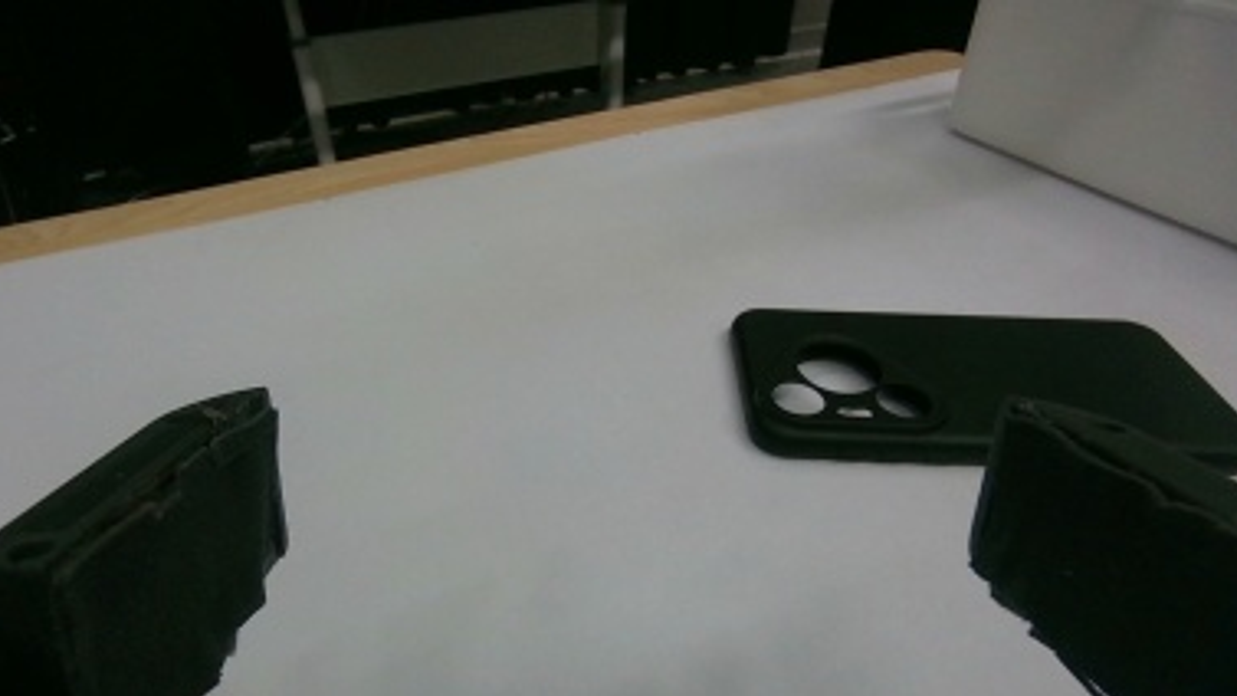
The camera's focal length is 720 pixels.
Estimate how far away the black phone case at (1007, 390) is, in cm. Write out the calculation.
True span: about 16.5 cm
Edge pixels: (741, 382), (1223, 397)
Span in the image = sqrt((1223 - 741)^2 + (397 - 382)^2) = 482 px
Distance = focal length * true span / span in the image = 720 * 16.5 / 482 = 24.6 cm
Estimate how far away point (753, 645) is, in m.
0.185
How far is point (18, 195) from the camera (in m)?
1.184
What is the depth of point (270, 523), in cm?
8.8
